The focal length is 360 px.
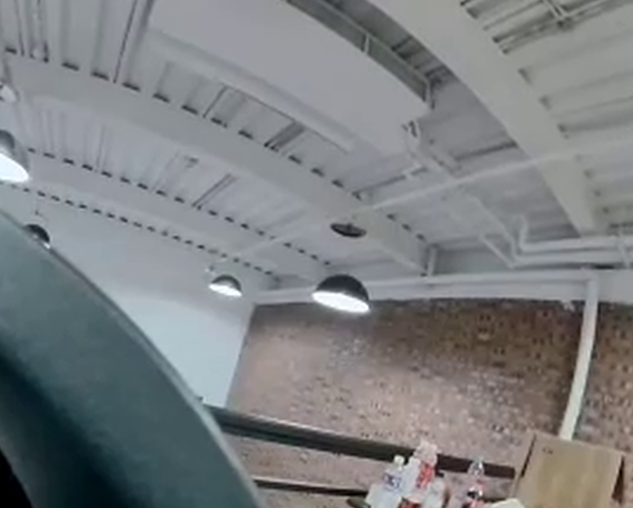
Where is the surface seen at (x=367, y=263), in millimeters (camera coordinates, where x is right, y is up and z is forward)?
(728, -127, 5540)

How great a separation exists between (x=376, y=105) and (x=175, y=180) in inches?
108.87

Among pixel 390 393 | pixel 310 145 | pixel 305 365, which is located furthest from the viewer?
pixel 305 365

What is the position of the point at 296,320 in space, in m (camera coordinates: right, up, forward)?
(-0.298, -1.055, 5.932)

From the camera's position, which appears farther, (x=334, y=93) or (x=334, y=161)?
(x=334, y=161)

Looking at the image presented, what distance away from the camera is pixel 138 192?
4350 millimetres

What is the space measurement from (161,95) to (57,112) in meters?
1.231

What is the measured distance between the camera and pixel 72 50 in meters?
2.192

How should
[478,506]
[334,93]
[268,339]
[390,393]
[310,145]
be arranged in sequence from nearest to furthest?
[478,506], [334,93], [310,145], [390,393], [268,339]

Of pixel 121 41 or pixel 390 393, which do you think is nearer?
pixel 121 41

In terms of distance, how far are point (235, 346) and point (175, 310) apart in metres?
1.324

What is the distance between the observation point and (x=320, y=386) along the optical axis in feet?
16.128

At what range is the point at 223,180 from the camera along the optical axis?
400.9 centimetres

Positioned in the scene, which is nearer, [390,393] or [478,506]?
[478,506]

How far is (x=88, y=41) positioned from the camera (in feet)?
6.992

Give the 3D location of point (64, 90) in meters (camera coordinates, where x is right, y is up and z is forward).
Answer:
(-1.740, 1.387, 2.308)

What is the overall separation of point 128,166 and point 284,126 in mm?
2075

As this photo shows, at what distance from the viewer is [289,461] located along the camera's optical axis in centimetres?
465.1

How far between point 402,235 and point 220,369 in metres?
3.958

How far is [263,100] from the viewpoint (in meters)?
2.243

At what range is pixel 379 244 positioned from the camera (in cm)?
404.5

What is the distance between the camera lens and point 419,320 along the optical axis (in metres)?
4.274

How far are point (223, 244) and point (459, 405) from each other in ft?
11.468
